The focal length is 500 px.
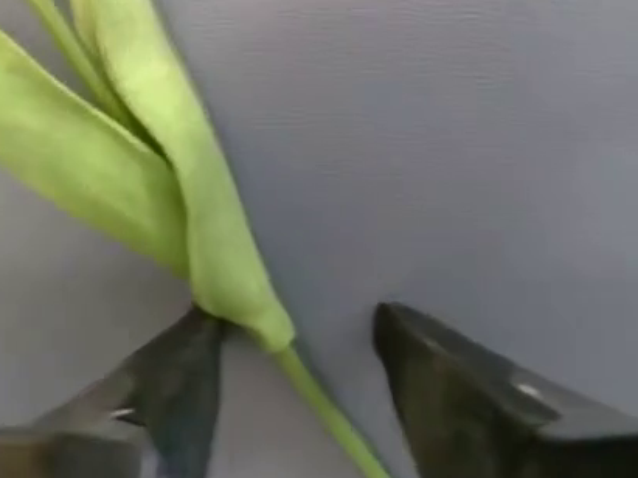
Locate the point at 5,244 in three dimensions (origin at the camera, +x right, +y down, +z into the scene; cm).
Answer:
(-6.2, 0.1, 9.2)

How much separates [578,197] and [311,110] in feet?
0.166

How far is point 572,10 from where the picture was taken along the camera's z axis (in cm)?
8.3

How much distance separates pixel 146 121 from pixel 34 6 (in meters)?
0.025

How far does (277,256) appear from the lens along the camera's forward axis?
97 millimetres

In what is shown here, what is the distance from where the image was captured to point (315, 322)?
0.104m

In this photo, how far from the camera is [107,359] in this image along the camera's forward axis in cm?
10.5

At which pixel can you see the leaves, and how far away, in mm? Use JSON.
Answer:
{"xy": [145, 142], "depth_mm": 85}

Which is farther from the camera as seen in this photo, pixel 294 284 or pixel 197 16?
pixel 294 284

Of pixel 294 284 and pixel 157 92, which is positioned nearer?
pixel 157 92

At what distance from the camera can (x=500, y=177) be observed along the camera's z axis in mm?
93

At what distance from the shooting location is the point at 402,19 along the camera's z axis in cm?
8.1

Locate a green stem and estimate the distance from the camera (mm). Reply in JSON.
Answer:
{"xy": [334, 426], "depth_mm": 111}

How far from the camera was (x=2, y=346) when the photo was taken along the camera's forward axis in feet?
0.335

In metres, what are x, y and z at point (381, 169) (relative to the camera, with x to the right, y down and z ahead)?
(0.011, -0.012, 0.091)

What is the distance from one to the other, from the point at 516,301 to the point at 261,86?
65 mm

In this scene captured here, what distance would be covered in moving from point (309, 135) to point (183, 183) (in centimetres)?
2.3

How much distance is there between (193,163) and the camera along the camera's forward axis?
0.271 feet
